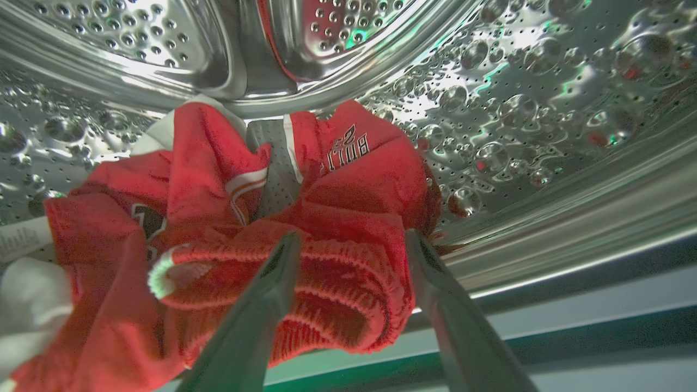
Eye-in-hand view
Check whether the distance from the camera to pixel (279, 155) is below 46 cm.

yes

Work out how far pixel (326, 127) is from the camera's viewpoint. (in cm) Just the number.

25.4

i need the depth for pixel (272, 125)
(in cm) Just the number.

25.5

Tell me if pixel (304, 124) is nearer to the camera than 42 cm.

yes

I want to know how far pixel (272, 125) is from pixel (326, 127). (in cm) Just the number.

5.2

